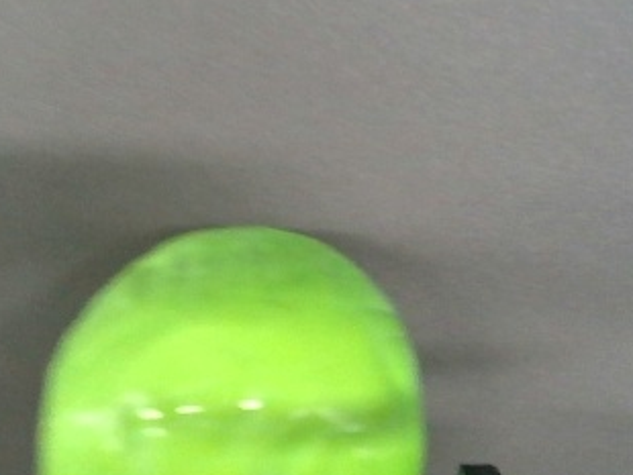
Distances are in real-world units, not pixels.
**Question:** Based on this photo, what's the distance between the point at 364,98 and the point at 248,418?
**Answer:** About 78 millimeters

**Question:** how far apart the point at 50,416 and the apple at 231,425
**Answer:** About 33 millimeters

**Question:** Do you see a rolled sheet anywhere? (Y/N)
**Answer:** N

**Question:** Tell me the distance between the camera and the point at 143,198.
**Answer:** About 172 millimeters

